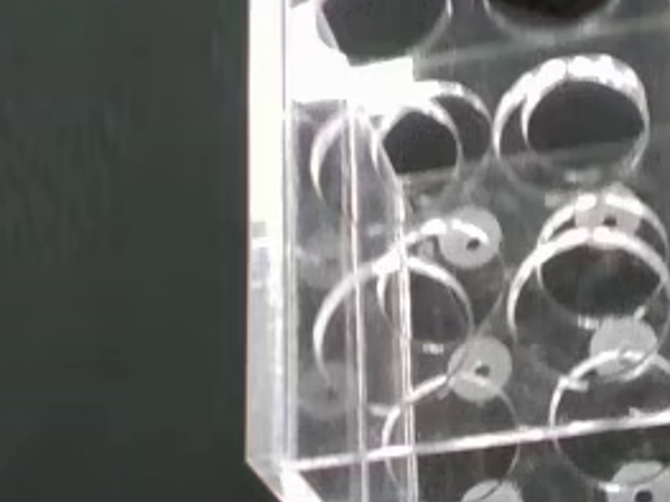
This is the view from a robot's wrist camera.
- point (197,100) z distance from camera (cm): 31.5
- depth order point (126,442) vs point (136,8) - farther: point (136,8)
- point (205,475) depth from viewpoint (cm): 27.5
- viewer distance to point (194,386) (cm): 28.4
- point (113,87) depth from viewpoint (cm): 32.2
- point (184,495) camera distance (cm): 27.5
- range point (205,475) to point (197,100) (cm): 8.0
